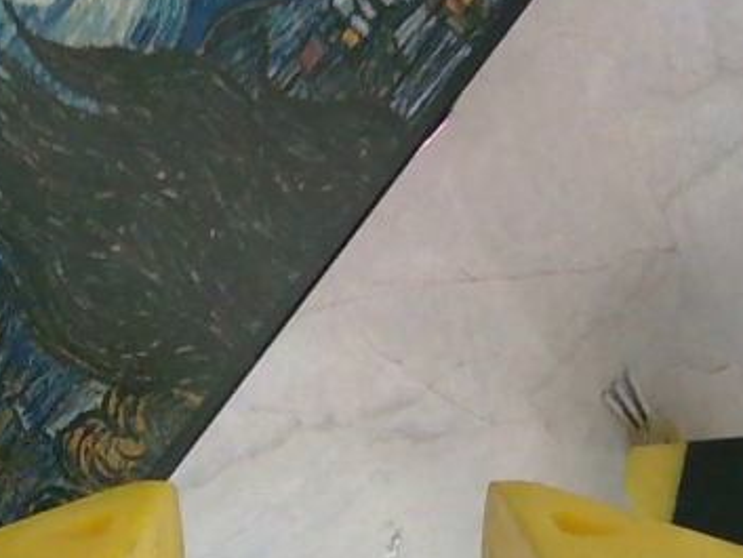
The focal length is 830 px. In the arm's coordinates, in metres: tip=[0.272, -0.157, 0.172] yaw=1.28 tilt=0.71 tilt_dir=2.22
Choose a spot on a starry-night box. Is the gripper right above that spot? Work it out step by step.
Starry-night box: pixel (89, 20)
Going straight down, the gripper lands at: (166, 433)
Gap right in the picture ≈ -0.016 m
Gap up in the picture ≈ 0.077 m
Picture right, in the arm's axes = (cos(yaw), sin(yaw)) = (cos(1.28), sin(1.28)) = (0.287, 0.958)
Picture up, in the arm's axes = (-sin(yaw), cos(yaw)) = (-0.958, 0.287)
Move = gap right × picture right + gap up × picture up = -0.016 × (0.287, 0.958) + 0.077 × (-0.958, 0.287) = (-0.078, 0.007) m
New position = tip + move = (0.272, -0.157) + (-0.078, 0.007) = (0.194, -0.150) m
Length of the move = √((-0.078)² + 0.007²) = 0.078 m
Lined up (within 0.02 m)? 0.078 ≥ 0.02, so no
